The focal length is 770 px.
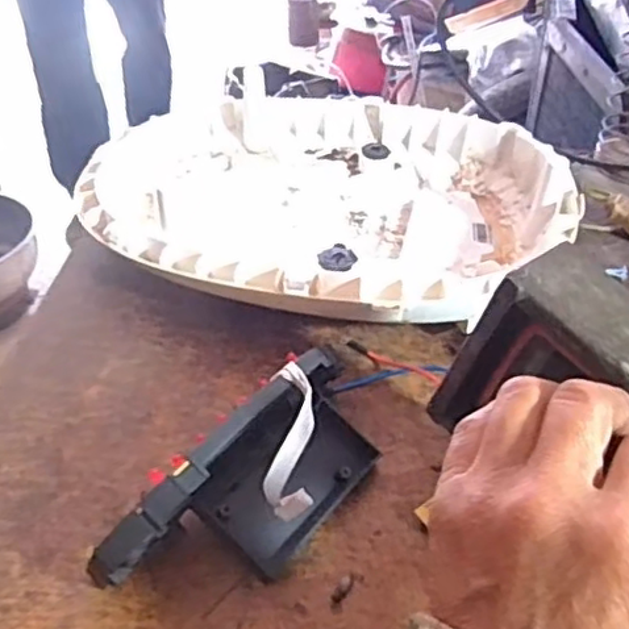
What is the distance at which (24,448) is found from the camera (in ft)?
1.442

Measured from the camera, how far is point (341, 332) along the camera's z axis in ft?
1.680

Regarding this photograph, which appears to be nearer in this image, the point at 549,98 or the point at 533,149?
the point at 533,149

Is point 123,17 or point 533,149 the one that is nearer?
point 533,149

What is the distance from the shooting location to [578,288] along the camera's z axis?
1.058ft

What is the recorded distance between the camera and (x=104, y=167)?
57.1 centimetres

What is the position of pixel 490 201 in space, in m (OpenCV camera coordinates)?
(0.142, -0.090, 0.604)

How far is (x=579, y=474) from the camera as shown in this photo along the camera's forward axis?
0.831 feet

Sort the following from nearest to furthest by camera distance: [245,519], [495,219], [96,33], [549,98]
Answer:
[245,519]
[495,219]
[549,98]
[96,33]

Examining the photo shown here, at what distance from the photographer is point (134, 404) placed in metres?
0.463

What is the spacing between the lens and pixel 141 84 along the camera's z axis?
215.6cm

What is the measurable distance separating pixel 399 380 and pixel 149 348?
160mm

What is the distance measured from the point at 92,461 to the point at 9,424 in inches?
2.21

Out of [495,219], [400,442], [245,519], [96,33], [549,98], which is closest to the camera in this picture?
[245,519]

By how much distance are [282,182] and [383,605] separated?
0.361m

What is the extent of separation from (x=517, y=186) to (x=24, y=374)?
15.19 inches

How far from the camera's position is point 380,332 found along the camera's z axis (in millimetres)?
516

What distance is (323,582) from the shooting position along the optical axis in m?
0.381

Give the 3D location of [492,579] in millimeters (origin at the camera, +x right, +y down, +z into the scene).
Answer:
(60, 89, 255)

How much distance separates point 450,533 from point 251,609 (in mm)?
138

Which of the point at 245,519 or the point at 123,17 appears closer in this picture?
the point at 245,519

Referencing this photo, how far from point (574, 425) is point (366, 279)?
283 millimetres

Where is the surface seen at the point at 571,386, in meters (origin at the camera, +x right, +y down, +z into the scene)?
(0.094, 0.026, 0.273)
